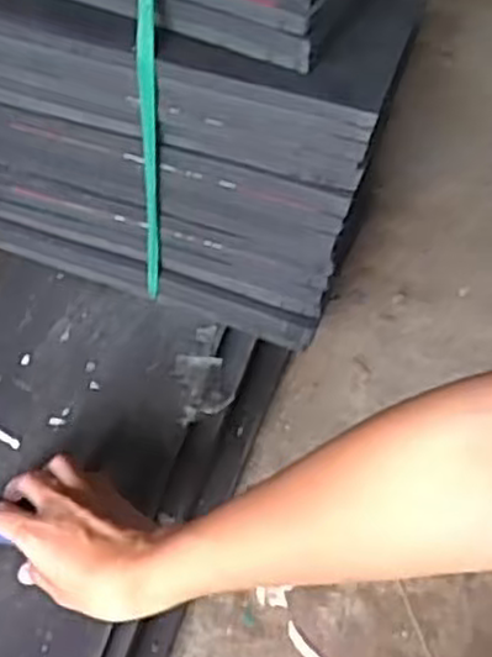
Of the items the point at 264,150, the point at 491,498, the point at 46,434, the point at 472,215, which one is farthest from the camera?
the point at 472,215

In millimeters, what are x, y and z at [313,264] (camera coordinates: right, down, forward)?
(47, -45, 617)

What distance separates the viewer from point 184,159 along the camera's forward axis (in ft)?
1.932

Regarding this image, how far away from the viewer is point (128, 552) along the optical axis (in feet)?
1.561

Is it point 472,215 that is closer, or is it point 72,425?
point 72,425

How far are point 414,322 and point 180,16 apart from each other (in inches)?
14.27

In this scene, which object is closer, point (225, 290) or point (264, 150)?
point (264, 150)

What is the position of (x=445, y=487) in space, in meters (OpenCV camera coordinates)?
(0.073, 0.057, 0.335)

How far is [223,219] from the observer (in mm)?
615

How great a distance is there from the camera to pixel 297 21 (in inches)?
19.74

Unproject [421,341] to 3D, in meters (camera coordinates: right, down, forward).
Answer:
(0.150, 0.010, 0.774)

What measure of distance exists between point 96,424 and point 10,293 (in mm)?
152

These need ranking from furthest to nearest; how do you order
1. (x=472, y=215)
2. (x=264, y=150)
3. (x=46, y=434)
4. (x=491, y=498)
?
(x=472, y=215) > (x=46, y=434) > (x=264, y=150) > (x=491, y=498)

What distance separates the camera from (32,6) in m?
0.583

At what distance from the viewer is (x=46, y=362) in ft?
2.170

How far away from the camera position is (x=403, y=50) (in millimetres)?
564

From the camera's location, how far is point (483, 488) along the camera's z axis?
12.86 inches

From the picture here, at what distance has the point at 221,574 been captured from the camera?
43.1cm

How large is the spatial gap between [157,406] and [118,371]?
0.043 meters

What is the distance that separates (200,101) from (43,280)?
244mm

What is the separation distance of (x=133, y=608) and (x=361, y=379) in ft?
1.072

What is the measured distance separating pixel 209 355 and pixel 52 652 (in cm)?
23.7
